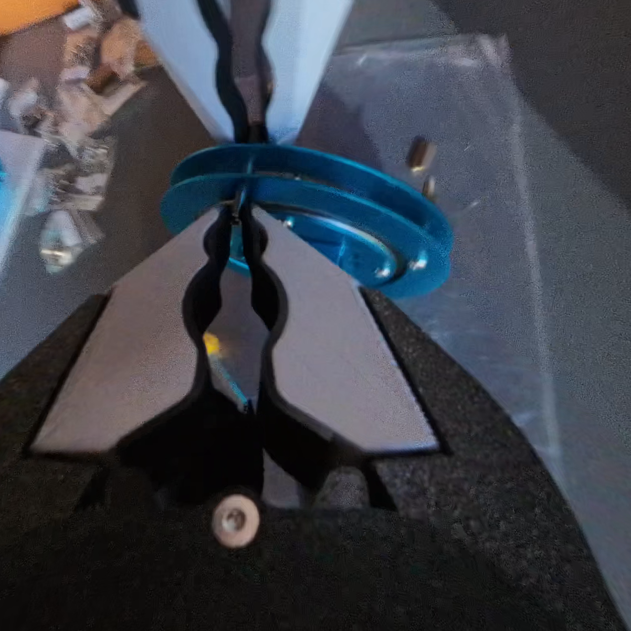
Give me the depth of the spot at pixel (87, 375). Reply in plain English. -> Looking through the camera, the spot at pixel (87, 375) is about 71 mm away.
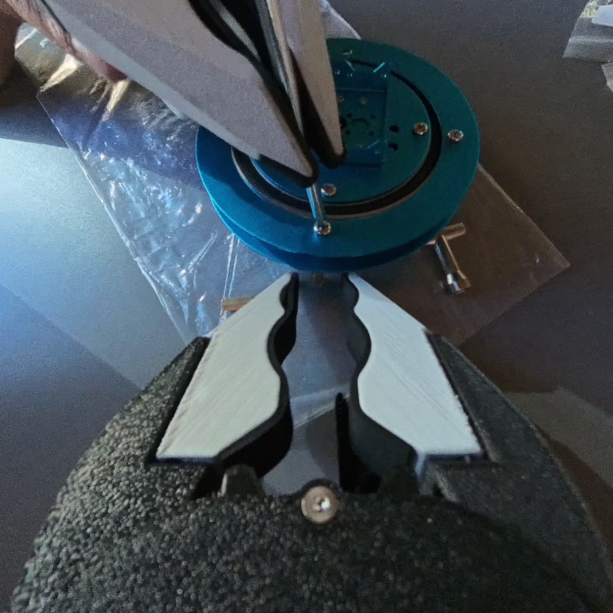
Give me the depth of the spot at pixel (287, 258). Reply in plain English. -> Looking through the camera, the spot at pixel (287, 258) is about 121 mm away.
